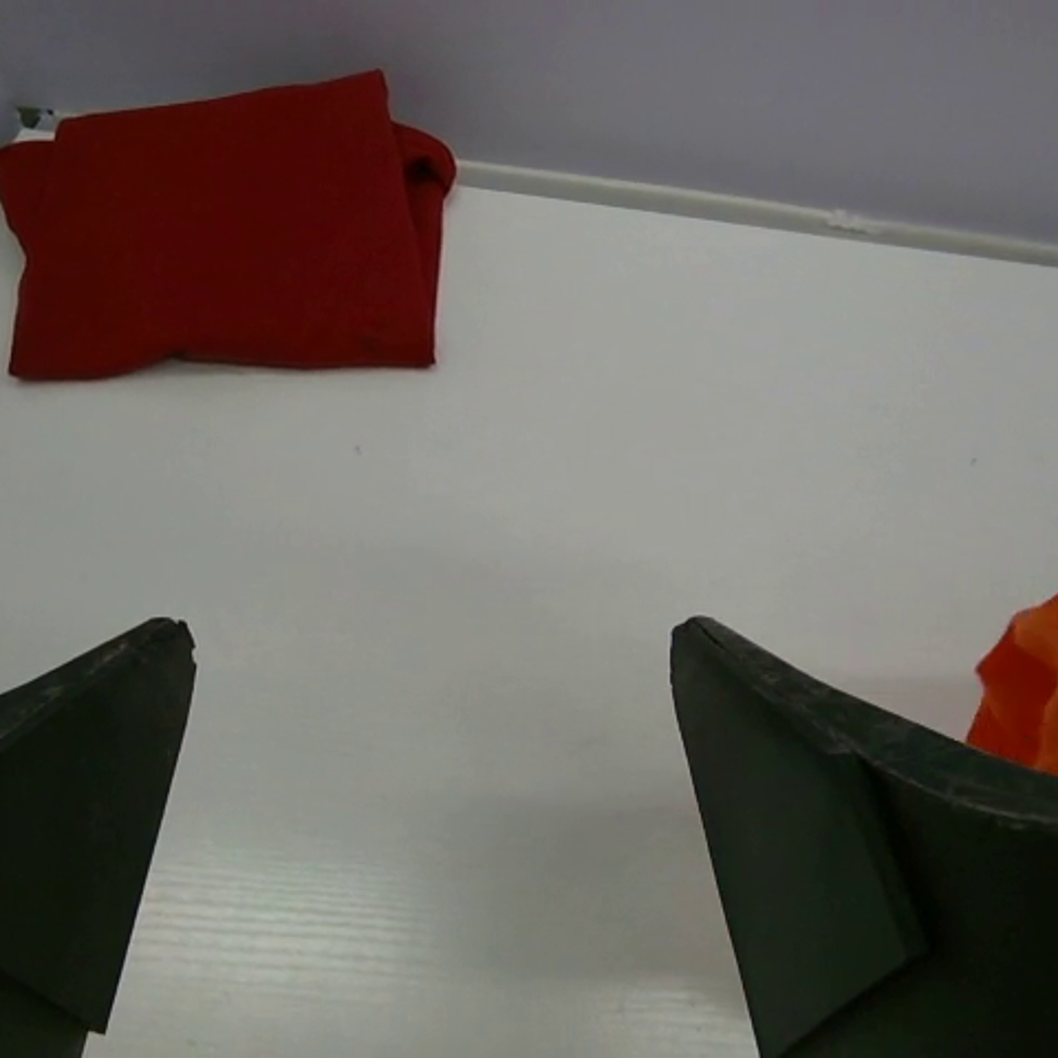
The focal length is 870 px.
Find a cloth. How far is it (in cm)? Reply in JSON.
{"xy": [263, 225], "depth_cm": 51.7}
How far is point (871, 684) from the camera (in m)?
0.43
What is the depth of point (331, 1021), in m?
0.33
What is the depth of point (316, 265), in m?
0.51
